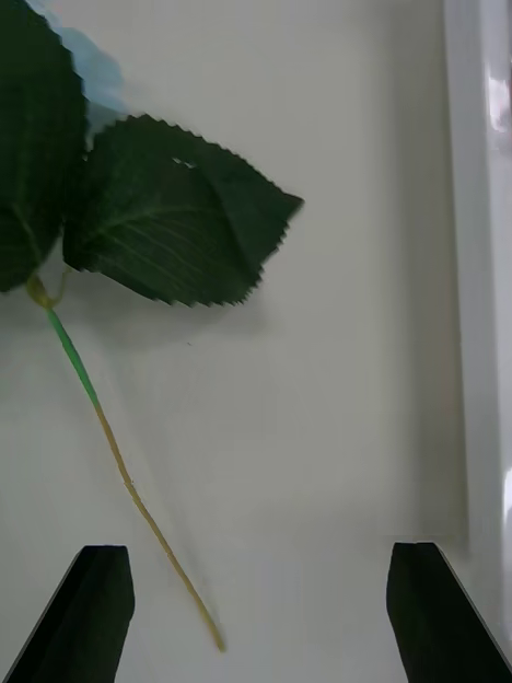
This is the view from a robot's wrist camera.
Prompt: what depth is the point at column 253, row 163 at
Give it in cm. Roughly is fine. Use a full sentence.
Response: Looking through the camera, the point at column 253, row 163 is about 20 cm away.

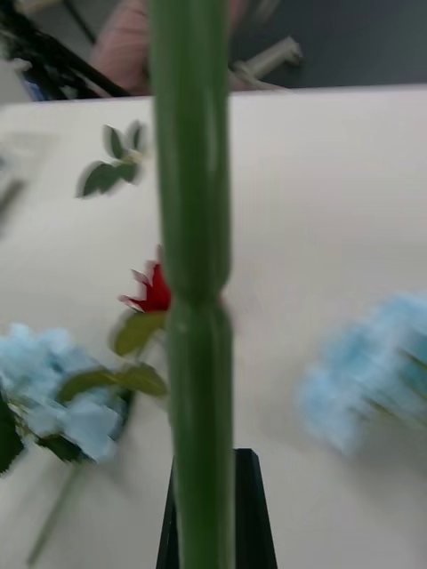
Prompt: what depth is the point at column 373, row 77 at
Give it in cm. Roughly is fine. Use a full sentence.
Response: Looking through the camera, the point at column 373, row 77 is about 145 cm away.

